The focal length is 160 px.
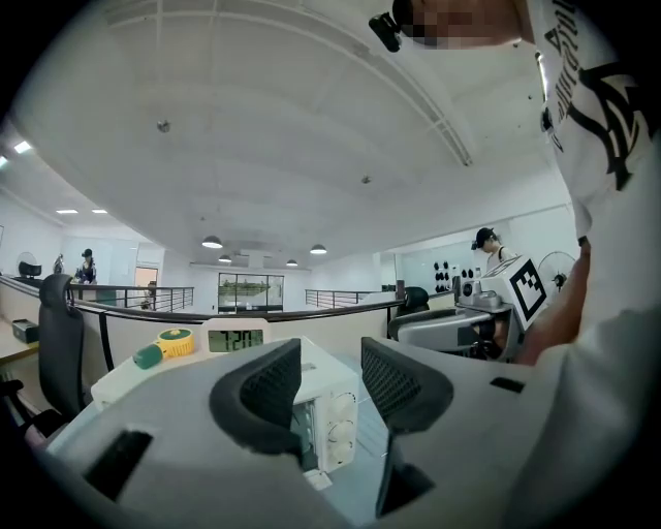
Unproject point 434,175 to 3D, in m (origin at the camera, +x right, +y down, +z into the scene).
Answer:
(2.367, -1.964, 2.873)

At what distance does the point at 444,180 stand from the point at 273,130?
3.504 meters

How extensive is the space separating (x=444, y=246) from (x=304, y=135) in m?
4.711

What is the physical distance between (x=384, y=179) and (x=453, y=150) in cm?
161.5

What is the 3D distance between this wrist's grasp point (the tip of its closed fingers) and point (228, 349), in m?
0.269

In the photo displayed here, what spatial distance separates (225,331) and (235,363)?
248mm

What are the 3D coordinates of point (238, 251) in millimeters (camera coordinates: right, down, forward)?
(-3761, -410, 5839)

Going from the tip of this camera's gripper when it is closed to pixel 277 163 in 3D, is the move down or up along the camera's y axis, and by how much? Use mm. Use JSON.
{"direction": "up", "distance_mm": 2060}

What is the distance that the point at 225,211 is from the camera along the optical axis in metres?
3.989

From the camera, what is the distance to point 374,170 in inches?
120.55

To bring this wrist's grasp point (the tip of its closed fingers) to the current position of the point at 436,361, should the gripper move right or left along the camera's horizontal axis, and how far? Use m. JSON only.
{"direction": "right", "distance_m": 0.044}

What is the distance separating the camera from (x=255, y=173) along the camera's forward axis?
295.4cm

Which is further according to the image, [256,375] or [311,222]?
[311,222]

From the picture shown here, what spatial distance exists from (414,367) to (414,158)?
12.205 feet

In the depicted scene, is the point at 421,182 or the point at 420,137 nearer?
the point at 420,137

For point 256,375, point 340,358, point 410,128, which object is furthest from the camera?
point 410,128

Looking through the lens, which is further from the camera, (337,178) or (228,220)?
(228,220)

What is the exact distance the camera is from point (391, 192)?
3.763 m

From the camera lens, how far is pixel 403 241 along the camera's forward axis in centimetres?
351.8

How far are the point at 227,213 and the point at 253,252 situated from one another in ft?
7.492

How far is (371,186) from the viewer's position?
141.16 inches

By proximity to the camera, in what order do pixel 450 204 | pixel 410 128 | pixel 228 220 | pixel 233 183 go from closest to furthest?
1. pixel 410 128
2. pixel 450 204
3. pixel 233 183
4. pixel 228 220

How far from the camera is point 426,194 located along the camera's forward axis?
3.051 metres

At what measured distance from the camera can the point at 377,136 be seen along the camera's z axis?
7.220 feet

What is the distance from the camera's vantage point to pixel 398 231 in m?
3.625

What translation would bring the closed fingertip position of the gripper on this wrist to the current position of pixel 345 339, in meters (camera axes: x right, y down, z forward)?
(0.094, 0.459, 0.846)

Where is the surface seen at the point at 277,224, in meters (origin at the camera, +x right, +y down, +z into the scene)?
(-1.815, -1.276, 5.147)
